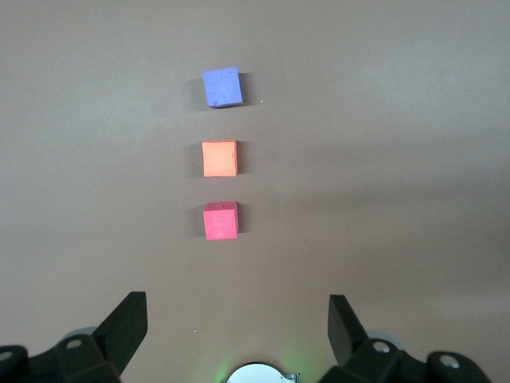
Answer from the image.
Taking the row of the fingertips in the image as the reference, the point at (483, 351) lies below it.
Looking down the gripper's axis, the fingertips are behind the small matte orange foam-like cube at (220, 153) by 408 millimetres.
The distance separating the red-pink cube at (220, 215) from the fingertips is 431 millimetres.
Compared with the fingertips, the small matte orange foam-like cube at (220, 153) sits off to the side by 58 millimetres left.
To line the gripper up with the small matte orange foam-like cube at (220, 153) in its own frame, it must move 102 millimetres up.
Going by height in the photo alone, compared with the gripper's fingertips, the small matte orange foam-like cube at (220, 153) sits higher.
